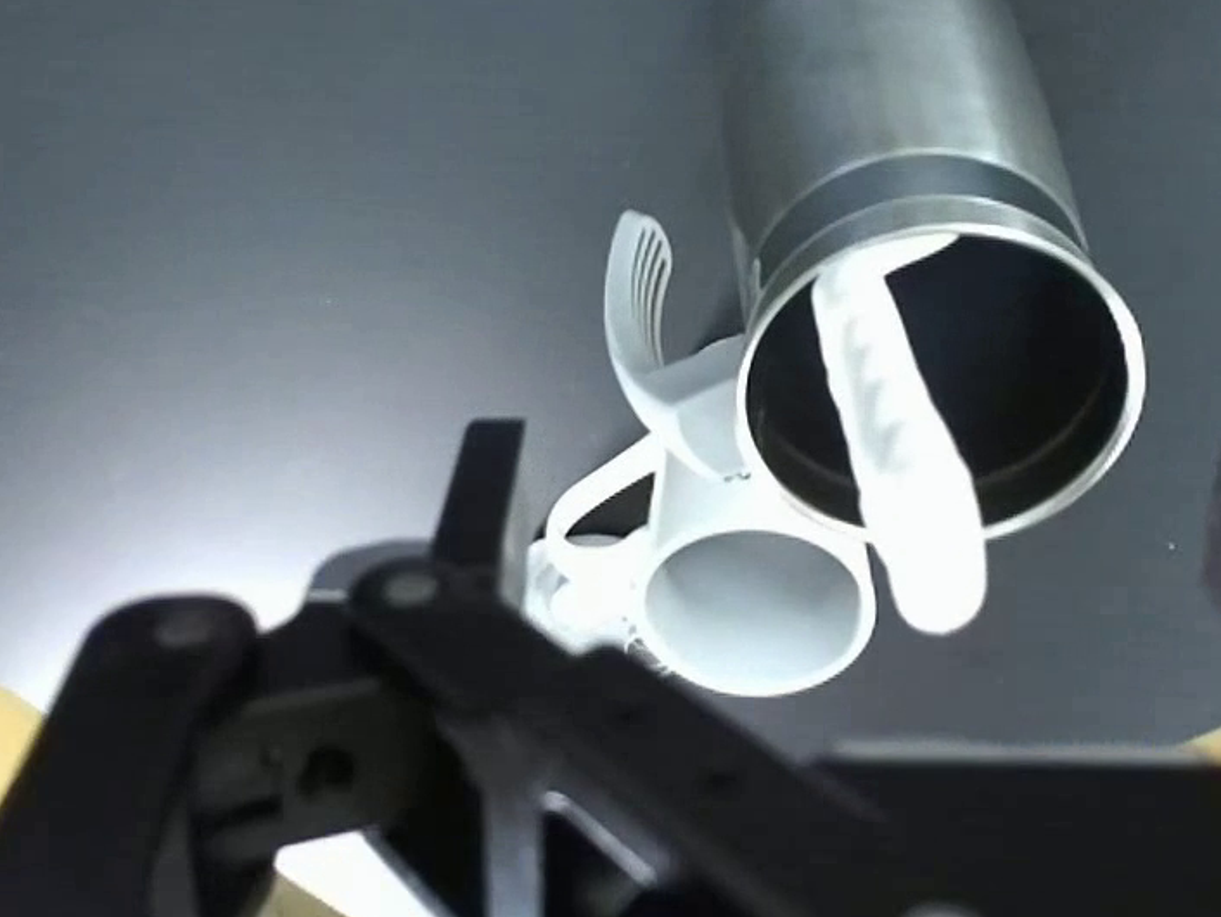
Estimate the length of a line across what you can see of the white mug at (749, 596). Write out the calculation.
True size: about 13.5 cm
Edges: (548, 515), (865, 644)
Apparent size = sqrt((865 - 548)^2 + (644 - 515)^2) = 342 px
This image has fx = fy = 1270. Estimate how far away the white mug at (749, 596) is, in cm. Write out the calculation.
Distance from the camera = focal length * true size / apparent size = 1270 * 13.5 / 342 = 50.1 cm
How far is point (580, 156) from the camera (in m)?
0.504
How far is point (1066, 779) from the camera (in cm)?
9.5
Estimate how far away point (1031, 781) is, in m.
0.094
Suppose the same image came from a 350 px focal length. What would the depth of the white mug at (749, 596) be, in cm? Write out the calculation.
Distance from the camera = focal length * true size / apparent size = 350 * 13.5 / 342 = 13.8 cm
